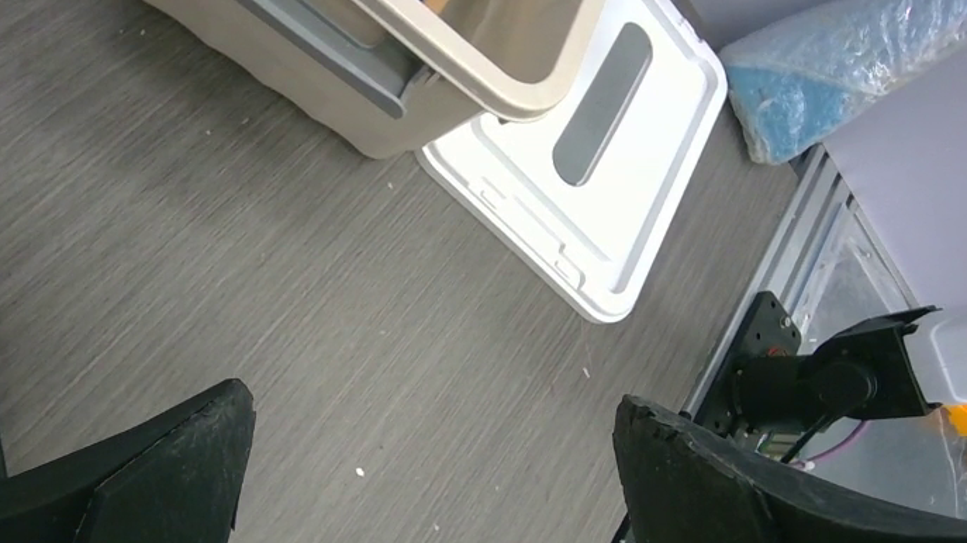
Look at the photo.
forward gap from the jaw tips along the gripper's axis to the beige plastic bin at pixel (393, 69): 15.3 cm
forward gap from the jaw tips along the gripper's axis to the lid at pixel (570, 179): 28.1 cm
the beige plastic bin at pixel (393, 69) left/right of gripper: left
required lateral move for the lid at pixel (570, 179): right
